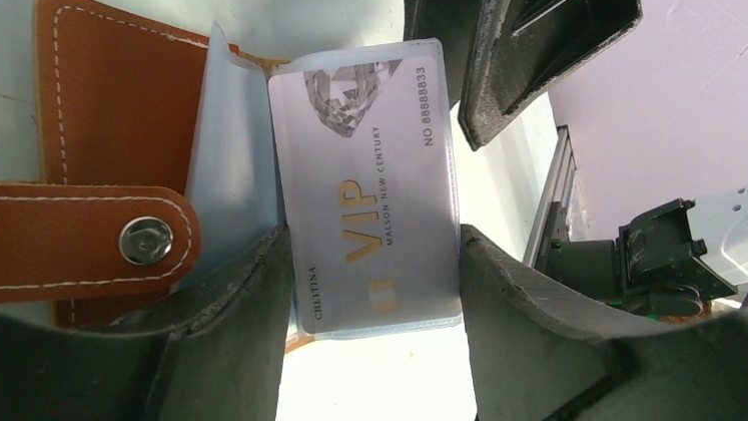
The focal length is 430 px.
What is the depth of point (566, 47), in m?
0.149
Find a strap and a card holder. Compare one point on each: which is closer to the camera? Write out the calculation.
Strap: pixel (41, 255), depth: about 7.7 cm
Card holder: pixel (118, 62), depth: about 10.7 cm
Depths: 7.7 < 10.7
Closer to the camera: strap
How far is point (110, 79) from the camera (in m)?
0.105
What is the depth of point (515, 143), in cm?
42.9
